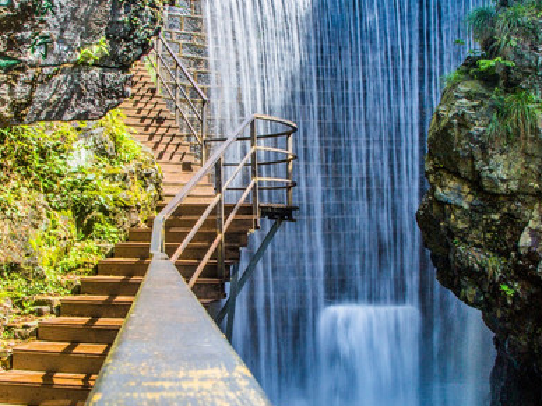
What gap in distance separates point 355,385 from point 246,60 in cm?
679

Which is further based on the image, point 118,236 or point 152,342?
point 118,236

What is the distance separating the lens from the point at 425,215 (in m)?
8.52

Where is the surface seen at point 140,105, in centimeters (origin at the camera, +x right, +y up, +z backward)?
(-207, 155, -952)

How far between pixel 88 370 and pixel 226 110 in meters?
8.42

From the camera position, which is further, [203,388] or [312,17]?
[312,17]

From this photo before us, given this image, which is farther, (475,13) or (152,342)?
(475,13)

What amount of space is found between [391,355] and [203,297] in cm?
717

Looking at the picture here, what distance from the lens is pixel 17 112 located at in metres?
4.62

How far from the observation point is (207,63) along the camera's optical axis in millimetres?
11964

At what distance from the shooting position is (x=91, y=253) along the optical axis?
5757 mm

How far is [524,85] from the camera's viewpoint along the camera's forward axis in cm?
779

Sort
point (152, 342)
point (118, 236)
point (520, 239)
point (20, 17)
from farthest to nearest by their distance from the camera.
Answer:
1. point (520, 239)
2. point (118, 236)
3. point (20, 17)
4. point (152, 342)

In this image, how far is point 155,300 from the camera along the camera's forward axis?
1.47 metres

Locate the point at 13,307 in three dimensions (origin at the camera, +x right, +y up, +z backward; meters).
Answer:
(-2.12, -0.86, -4.91)

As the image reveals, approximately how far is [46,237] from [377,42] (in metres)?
9.13

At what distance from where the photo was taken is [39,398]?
3.86m

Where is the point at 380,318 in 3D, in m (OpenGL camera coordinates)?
(2.12, -2.25, -11.70)

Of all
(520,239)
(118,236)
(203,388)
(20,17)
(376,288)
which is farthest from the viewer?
(376,288)

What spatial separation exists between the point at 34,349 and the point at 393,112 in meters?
9.61

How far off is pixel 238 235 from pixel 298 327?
6.13 m

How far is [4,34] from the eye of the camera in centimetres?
438

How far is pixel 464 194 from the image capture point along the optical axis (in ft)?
25.5
